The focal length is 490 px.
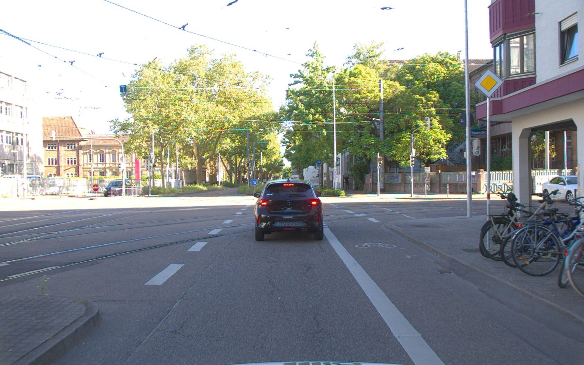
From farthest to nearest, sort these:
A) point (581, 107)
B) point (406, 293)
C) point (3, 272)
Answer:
1. point (581, 107)
2. point (3, 272)
3. point (406, 293)

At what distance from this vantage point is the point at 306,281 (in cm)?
732

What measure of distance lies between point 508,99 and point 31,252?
14203mm

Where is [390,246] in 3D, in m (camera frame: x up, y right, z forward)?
(-1.42, 2.09, 10.91)

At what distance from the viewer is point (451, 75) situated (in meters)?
56.8

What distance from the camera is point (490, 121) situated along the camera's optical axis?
17683 millimetres

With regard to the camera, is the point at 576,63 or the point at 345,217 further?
the point at 345,217

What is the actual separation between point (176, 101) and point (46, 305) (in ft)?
184

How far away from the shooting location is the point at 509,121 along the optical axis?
1887 centimetres

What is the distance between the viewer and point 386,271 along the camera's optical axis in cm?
808

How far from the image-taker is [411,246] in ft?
35.7

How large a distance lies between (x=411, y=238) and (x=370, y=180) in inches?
1427

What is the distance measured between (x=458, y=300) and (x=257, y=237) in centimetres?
604

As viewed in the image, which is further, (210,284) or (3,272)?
(3,272)

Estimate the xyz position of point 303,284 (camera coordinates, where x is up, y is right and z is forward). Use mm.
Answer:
(-1461, 96, 7173)

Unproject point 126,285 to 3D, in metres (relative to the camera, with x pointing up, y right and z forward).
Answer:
(-1.47, -2.49, 7.17)

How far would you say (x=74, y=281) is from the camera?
749cm

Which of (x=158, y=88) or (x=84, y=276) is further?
(x=158, y=88)

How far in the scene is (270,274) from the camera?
7.85 meters

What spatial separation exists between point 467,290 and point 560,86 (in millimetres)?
8499

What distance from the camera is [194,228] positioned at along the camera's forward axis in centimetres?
1527

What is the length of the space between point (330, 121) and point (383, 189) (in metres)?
7.80

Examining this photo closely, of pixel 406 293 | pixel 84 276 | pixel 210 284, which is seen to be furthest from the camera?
pixel 84 276
